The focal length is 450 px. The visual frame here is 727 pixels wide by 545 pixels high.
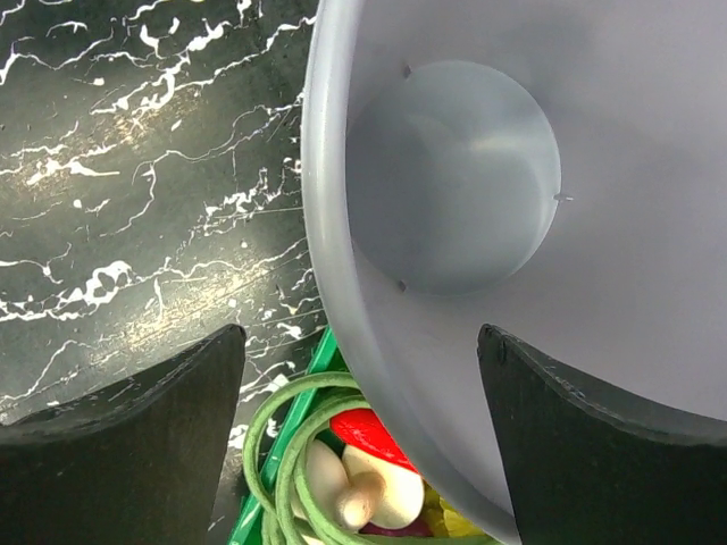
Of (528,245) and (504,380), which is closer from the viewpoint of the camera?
(504,380)

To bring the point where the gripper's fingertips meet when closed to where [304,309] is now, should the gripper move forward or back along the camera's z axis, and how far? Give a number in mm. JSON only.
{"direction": "forward", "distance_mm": 224}

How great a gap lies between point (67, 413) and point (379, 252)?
0.307m

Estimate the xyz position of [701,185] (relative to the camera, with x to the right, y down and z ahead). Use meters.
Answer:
(0.199, -0.055, 0.263)

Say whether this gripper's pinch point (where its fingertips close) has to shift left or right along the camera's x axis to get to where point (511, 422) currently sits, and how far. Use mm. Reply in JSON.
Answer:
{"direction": "right", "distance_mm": 39}

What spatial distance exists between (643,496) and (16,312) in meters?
0.419

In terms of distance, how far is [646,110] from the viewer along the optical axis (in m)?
0.288

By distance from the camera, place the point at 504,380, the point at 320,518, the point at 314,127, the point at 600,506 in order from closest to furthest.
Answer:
the point at 600,506, the point at 314,127, the point at 504,380, the point at 320,518

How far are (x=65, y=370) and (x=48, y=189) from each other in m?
0.144

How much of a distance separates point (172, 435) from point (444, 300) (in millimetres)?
304

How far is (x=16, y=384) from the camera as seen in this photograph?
1.153ft

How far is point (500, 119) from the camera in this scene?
368mm

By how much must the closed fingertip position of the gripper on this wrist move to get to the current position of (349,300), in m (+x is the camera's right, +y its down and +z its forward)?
(-0.003, -0.014, -0.047)

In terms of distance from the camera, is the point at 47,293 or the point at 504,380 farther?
the point at 47,293

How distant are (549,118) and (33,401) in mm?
484

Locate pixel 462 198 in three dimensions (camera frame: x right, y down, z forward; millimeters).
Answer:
(80, -67, 375)

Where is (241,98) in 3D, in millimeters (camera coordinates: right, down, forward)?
(-96, -136, 336)

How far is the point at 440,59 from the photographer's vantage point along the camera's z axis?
13.84 inches

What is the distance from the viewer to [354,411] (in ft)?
1.128

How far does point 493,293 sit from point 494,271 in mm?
23

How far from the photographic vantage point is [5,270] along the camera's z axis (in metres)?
0.335

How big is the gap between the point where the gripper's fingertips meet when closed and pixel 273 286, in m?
0.230

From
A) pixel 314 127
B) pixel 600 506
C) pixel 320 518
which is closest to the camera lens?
pixel 600 506

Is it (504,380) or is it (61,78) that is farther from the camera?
(61,78)

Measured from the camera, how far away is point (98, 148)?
12.93 inches

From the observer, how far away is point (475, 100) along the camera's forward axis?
362 mm

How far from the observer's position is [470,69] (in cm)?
35.7
